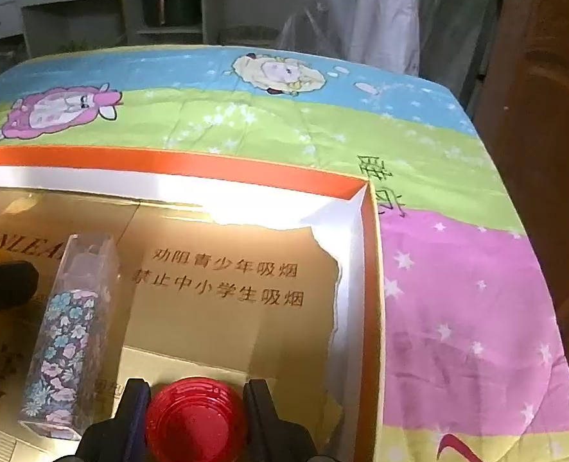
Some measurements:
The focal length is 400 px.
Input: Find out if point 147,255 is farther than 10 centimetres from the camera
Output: Yes.
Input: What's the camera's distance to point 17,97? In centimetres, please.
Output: About 31.5 centimetres from the camera.
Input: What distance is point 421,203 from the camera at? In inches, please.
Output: Depth: 9.1 inches.
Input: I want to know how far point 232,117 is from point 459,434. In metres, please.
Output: Roughly 0.236 metres in a straight line.
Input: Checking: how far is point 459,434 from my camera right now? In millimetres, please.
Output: Depth: 129 millimetres.
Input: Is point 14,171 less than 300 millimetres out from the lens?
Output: Yes.
